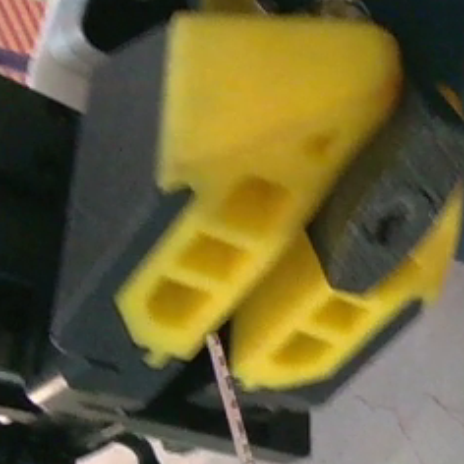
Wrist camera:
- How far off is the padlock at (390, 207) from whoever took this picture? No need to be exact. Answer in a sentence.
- From the viewpoint of this photo, the padlock at (390, 207) is 11cm away.
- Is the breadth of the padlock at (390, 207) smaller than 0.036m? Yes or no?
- yes
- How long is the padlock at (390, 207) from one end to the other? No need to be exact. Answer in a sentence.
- The estimate for the length of the padlock at (390, 207) is 3cm.
